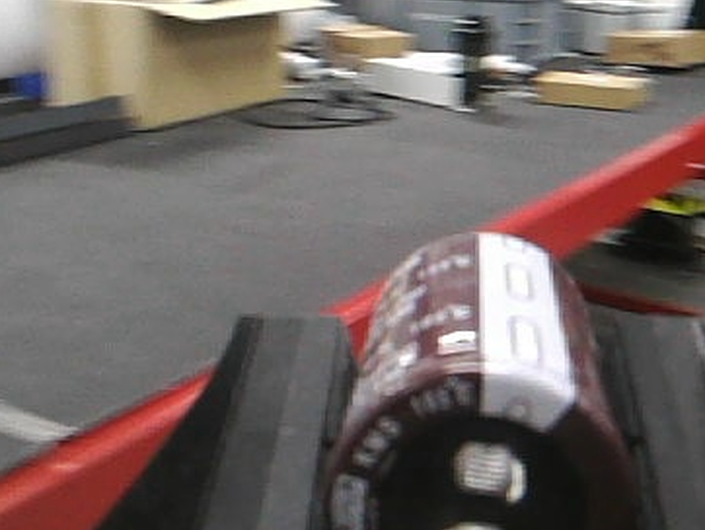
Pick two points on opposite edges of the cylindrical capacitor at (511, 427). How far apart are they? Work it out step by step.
Physical size ~ 2.7 cm
Edge pixels: (341, 427), (620, 427)
Apparent size = 620 - 341 = 279 px
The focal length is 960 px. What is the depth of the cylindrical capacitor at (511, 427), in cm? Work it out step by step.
Distance = focal length * physical size / apparent size = 960 * 2.7 / 279 = 9.3 cm
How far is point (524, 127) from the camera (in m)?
1.794
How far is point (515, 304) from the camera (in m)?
0.105
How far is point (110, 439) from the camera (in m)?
0.684
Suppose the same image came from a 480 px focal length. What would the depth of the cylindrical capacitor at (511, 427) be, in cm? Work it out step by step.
Distance = focal length * physical size / apparent size = 480 * 2.7 / 279 = 4.6 cm
